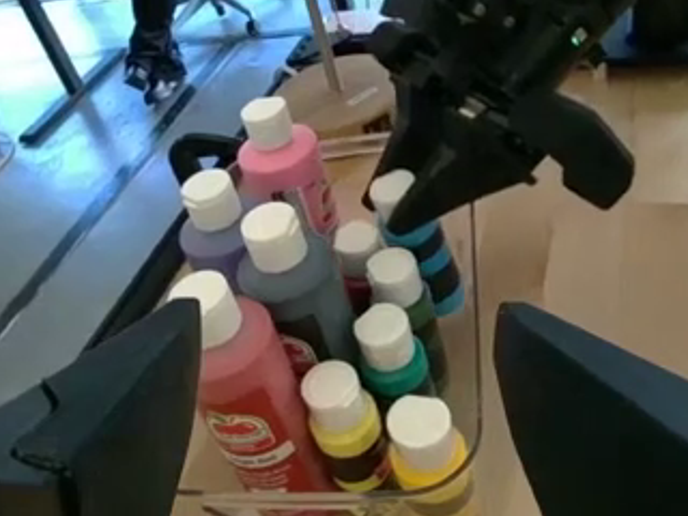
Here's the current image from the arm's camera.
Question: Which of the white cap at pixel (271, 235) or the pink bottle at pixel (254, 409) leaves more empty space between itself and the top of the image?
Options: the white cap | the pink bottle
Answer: the pink bottle

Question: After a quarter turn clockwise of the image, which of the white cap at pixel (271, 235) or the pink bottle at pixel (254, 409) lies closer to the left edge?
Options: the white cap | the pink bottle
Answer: the pink bottle

